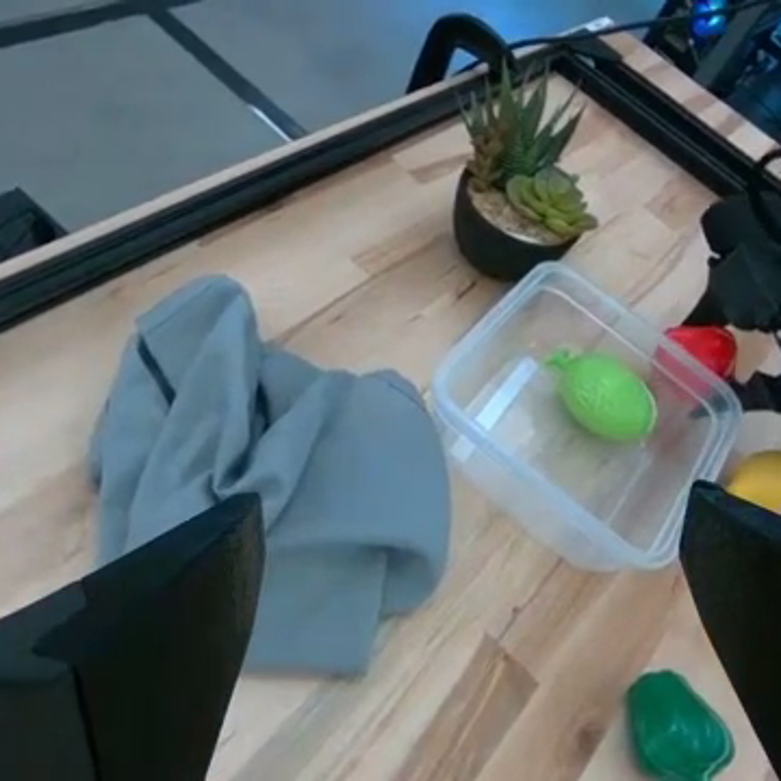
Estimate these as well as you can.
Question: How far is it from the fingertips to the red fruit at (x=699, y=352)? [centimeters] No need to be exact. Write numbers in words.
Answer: Forty-five centimetres.

